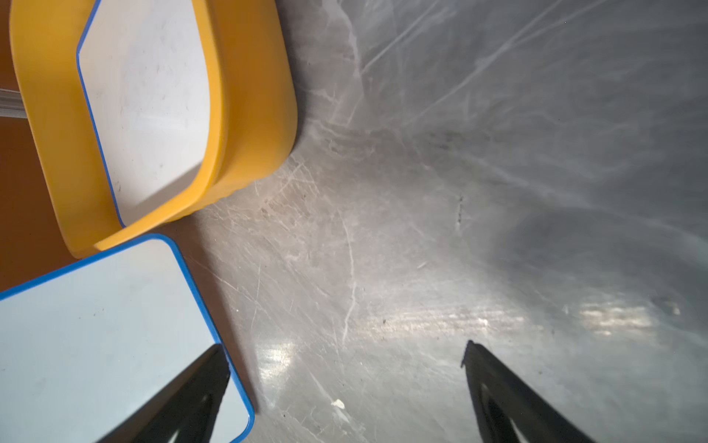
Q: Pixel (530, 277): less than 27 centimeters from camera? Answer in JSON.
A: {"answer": true}
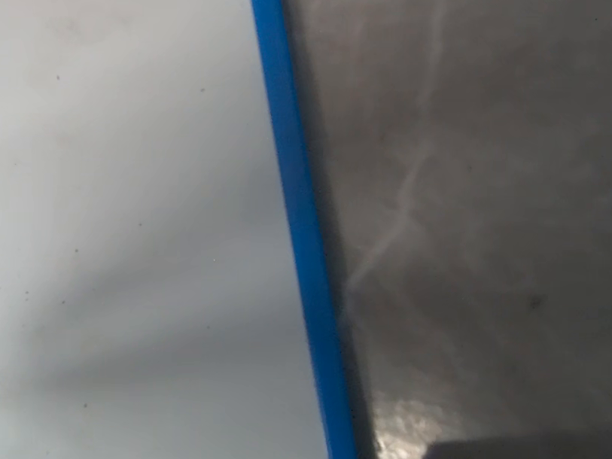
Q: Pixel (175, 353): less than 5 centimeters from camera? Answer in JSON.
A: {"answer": false}
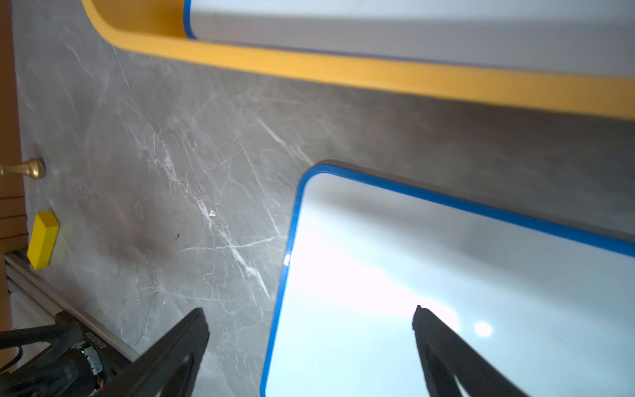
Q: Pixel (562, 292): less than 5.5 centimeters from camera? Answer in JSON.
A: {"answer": false}
